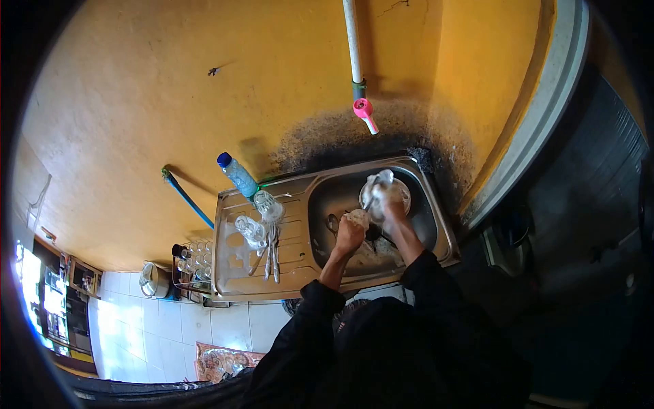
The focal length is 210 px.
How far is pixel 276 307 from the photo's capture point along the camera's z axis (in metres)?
1.35

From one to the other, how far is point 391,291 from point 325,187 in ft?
3.02

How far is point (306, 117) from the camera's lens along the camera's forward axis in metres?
0.51

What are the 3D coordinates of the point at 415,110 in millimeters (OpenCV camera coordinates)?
(230, -272, 522)

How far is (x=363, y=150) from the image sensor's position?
0.66 meters

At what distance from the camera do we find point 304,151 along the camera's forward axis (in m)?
0.62

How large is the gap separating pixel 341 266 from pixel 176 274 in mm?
1038

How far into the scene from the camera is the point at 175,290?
1401 millimetres

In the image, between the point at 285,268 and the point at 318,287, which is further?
the point at 285,268

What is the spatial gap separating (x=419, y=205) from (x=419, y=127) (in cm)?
25.0

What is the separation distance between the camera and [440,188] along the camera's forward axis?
1.894 feet

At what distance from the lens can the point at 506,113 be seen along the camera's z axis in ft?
0.77

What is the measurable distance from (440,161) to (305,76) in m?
0.43

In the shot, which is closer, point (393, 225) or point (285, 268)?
point (393, 225)

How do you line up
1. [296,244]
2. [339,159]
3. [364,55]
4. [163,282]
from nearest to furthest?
[364,55], [296,244], [339,159], [163,282]

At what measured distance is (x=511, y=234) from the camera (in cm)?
97.0

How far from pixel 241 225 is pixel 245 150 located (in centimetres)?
22.3

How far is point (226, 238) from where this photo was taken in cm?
62.0

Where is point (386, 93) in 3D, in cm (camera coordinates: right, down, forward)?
(13.5, -29.0, 47.3)

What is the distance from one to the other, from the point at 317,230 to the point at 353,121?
35.3 cm

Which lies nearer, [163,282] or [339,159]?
[339,159]

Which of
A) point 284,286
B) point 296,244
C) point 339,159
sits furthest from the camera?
point 339,159

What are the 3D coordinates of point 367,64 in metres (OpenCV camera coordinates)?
(0.075, -0.325, 0.399)
